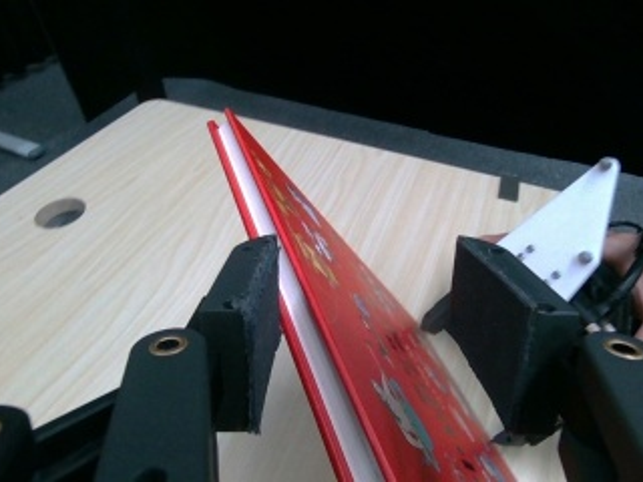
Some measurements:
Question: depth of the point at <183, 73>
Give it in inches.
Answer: 61.9 in

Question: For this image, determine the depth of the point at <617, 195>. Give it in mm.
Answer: 1516 mm

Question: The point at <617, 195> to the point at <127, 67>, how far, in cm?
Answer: 176.6 cm

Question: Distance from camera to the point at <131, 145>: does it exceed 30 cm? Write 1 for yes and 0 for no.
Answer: 1

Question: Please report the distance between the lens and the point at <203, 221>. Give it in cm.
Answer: 45.1 cm

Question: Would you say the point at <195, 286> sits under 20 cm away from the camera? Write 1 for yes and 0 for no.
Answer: 0

